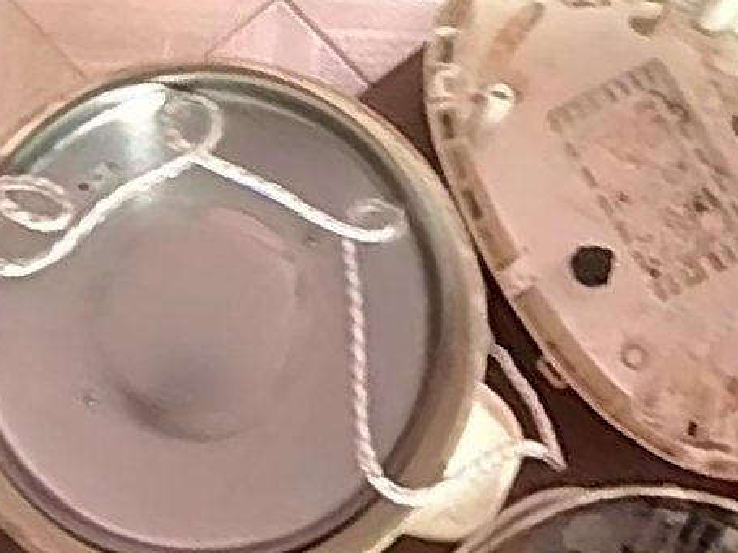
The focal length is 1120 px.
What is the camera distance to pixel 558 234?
69.2 cm

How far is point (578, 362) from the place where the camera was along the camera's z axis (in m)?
0.640

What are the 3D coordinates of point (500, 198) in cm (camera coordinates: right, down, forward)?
(7.7, -4.7, 68.7)

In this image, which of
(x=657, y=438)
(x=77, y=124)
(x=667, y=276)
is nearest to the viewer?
(x=77, y=124)

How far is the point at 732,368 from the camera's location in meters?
0.688

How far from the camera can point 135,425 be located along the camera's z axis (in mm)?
526

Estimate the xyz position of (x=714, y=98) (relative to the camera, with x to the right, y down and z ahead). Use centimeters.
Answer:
(20.7, -10.9, 72.0)

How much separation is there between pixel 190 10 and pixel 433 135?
953 mm

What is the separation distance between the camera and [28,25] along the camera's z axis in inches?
58.50

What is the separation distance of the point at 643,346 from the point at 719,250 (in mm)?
80

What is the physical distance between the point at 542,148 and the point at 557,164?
0.044ft

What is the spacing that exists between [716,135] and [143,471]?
41.6 cm

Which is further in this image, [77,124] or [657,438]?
[657,438]

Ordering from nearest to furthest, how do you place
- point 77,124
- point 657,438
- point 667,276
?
1. point 77,124
2. point 657,438
3. point 667,276

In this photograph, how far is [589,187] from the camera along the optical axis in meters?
0.710

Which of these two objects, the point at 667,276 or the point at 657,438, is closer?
the point at 657,438

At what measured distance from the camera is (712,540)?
1.866 feet

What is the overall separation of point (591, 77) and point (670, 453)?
9.32 inches

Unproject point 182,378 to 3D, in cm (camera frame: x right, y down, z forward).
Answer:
(-8.9, 4.9, 53.3)

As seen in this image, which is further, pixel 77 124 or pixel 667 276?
pixel 667 276

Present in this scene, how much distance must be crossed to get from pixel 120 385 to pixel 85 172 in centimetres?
10.2

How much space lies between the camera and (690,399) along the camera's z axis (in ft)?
2.216

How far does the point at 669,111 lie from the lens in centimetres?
73.2
